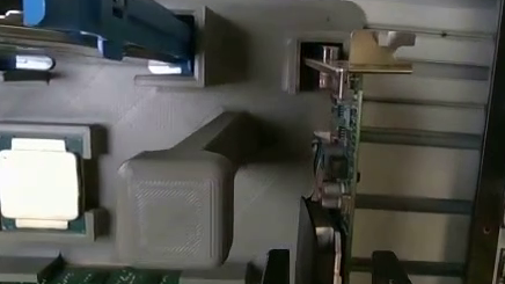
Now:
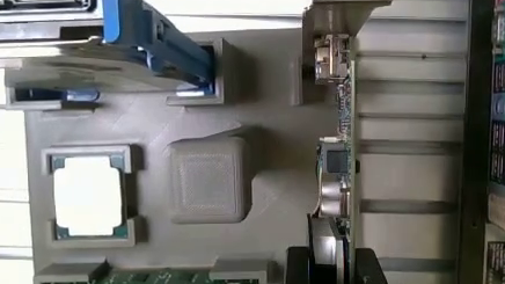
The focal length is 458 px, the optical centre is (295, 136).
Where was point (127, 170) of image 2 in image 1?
[87, 156]
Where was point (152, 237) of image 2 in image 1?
[114, 231]
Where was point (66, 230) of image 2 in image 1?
[12, 220]
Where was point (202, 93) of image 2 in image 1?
[179, 70]
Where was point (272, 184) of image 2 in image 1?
[259, 179]
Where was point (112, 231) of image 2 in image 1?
[67, 224]
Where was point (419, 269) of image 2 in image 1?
[421, 272]
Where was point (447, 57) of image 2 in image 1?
[472, 36]
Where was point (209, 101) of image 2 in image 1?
[186, 83]
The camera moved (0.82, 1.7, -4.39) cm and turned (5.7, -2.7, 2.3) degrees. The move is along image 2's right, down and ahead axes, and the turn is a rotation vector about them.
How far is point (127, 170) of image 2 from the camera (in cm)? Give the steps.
Same point in image 1: (87, 156)
Lens distortion: small
With the camera's turn undone = (87, 156) rotated by (-5.7, 2.7, -2.3) degrees = (112, 209)
Disparity in y = 209 - 170 = 39 px
Pixels from centre = 209 - 136 = 73 px
Depth = (focal length * move down - pixels from centre * move ahead) / disparity = (458 * 1.7 - 73 * (-4.39)) / 39 = (778.6 - (-320.47)) / 39 = 1099.07 / 39 = 28.2 cm
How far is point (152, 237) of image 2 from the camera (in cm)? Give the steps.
Same point in image 1: (114, 231)
Lens distortion: small
With the camera's turn undone = (114, 231) rotated by (-5.7, 2.7, -2.3) degrees = (139, 284)
Disparity in y = 284 - 237 = 47 px
Pixels from centre = 284 - 136 = 148 px
Depth = (focal length * move down - pixels from centre * move ahead) / disparity = (458 * 1.7 - 148 * (-4.39)) / 47 = (778.6 - (-649.72)) / 47 = 1428.32 / 47 = 30.4 cm
